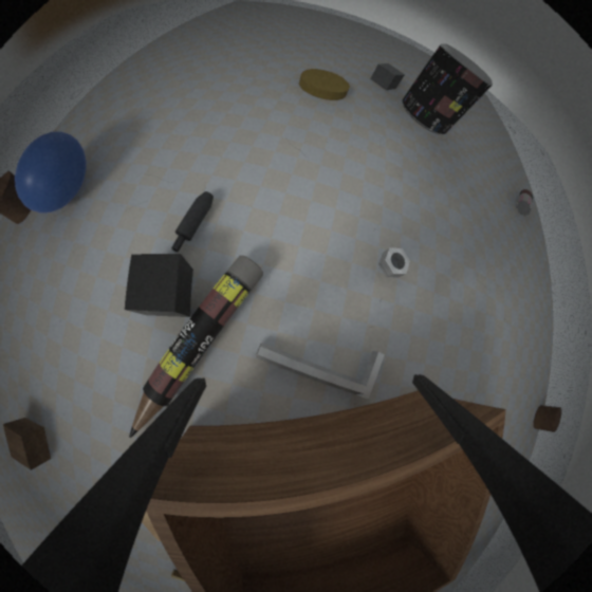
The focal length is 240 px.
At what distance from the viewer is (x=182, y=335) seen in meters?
0.118

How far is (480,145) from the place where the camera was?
0.816ft

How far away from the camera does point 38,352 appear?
0.106 meters

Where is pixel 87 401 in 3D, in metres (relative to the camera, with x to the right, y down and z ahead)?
(-0.146, 0.074, 0.111)

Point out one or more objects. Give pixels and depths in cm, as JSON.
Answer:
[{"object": "can", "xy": [445, 90], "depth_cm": 15.4}, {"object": "cap", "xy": [324, 85], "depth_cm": 18.3}, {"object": "ball", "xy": [60, 178], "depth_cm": 9.4}, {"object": "marker", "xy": [196, 338], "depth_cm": 11.8}, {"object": "plug", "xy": [192, 219], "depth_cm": 13.5}, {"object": "block", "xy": [159, 284], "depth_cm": 10.8}]

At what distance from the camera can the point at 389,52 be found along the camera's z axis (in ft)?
0.887

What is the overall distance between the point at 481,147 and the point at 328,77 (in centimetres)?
26.7

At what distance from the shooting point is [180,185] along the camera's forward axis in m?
0.149

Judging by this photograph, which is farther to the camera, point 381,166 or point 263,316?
point 381,166

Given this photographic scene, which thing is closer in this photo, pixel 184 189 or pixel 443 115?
pixel 184 189

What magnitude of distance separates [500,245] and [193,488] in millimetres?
340

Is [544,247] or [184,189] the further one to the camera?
[544,247]

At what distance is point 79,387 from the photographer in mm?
111

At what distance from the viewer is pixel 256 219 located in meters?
0.155

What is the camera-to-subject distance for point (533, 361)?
194mm

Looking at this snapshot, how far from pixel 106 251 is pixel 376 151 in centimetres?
24.3

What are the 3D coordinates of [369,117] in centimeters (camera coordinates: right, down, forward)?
(7.9, -19.1, 19.9)

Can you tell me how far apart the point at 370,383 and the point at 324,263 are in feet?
0.277
